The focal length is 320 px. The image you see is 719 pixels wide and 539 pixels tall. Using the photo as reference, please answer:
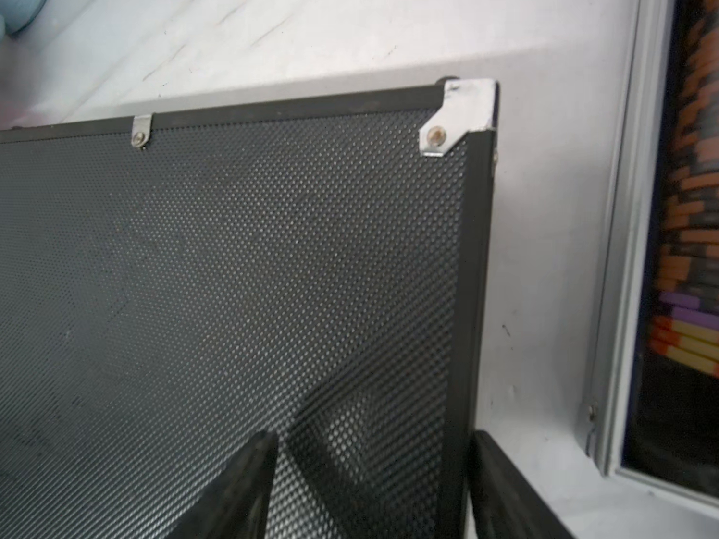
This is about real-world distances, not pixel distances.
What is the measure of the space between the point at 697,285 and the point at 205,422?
16.3cm

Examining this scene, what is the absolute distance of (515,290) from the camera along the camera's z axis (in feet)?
0.464

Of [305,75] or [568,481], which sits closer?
[568,481]

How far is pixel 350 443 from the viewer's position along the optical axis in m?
0.097

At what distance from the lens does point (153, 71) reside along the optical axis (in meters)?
0.252

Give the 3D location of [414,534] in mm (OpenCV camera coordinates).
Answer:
(15, 66, 87)

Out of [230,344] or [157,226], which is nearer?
[230,344]

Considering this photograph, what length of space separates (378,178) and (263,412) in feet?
0.267

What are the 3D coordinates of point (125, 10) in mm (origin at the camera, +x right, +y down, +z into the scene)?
(-197, -204, 277)

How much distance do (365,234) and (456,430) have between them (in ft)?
0.195

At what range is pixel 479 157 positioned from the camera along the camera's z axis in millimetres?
94

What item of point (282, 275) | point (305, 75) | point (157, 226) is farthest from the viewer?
point (305, 75)

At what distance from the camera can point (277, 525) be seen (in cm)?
10.1

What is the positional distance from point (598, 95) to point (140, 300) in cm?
21.5

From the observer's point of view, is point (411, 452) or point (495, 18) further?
point (495, 18)

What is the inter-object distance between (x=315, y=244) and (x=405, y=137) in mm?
44

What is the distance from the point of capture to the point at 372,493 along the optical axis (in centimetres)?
9.2

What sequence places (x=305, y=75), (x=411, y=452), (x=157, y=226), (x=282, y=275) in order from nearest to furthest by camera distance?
(x=411, y=452) → (x=282, y=275) → (x=157, y=226) → (x=305, y=75)

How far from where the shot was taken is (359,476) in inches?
3.73

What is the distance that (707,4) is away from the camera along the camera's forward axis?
0.100 metres

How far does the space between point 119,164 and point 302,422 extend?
0.140 m

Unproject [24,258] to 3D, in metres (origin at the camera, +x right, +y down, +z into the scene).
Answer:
(-0.171, -0.006, 0.172)

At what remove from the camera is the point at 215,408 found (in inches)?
4.61
